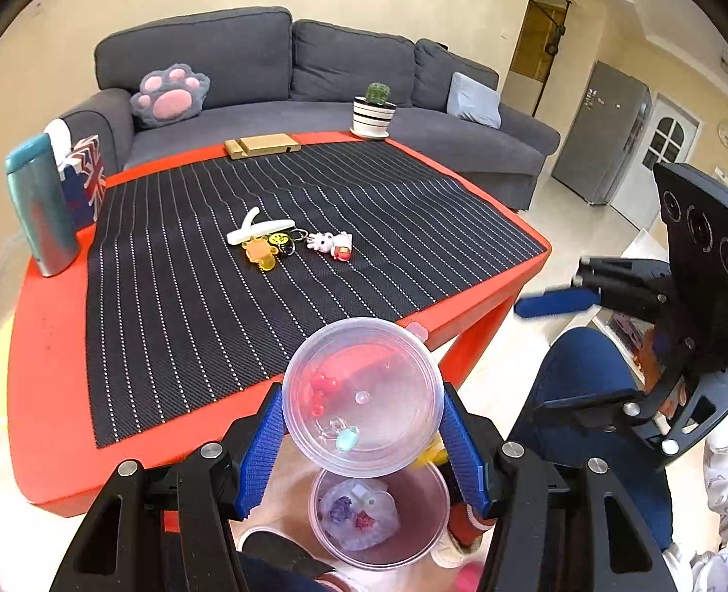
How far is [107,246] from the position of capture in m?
0.245

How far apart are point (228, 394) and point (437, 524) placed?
388 mm

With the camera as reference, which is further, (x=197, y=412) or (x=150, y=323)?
(x=150, y=323)

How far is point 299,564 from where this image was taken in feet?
1.178

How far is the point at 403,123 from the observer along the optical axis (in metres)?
0.961

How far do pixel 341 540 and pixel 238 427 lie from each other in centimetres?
53.8

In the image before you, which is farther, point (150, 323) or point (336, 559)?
point (336, 559)

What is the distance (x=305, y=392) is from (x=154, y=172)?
504 mm

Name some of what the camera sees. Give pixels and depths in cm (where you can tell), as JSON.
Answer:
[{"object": "pink bin", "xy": [426, 505], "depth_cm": 42.0}, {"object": "clear plastic tub", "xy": [384, 362]}, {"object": "red table", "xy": [48, 377]}, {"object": "teal tumbler", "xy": [43, 208]}]

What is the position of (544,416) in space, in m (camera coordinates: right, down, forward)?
(0.085, 0.055, 0.116)

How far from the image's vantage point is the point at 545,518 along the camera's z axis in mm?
45

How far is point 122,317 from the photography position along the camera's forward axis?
201mm

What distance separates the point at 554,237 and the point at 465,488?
2.000 m

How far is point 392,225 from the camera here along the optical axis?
0.362 meters

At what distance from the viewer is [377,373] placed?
0.365ft

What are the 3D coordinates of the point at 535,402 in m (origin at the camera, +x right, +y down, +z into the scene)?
(0.222, 0.134, 0.330)

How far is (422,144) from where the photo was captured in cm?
97.0
